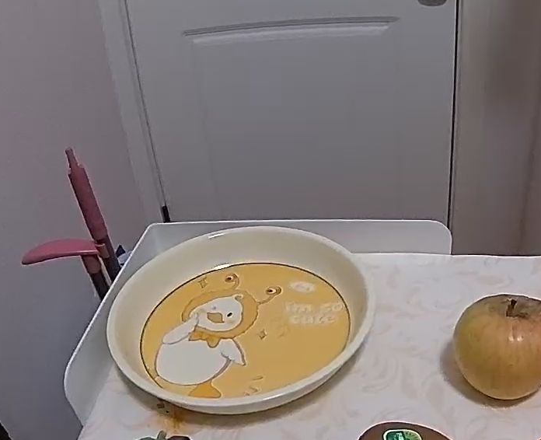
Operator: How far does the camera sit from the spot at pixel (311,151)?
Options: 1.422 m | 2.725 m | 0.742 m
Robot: 1.422 m
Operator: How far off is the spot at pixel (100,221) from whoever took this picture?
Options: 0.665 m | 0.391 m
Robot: 0.665 m
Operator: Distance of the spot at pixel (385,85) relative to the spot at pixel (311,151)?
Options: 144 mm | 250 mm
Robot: 250 mm
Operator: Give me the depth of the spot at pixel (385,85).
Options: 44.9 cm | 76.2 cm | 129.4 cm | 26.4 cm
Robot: 129.4 cm
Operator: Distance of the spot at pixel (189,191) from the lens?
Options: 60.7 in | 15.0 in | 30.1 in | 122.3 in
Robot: 60.7 in
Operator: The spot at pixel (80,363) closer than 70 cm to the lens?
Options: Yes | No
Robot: Yes
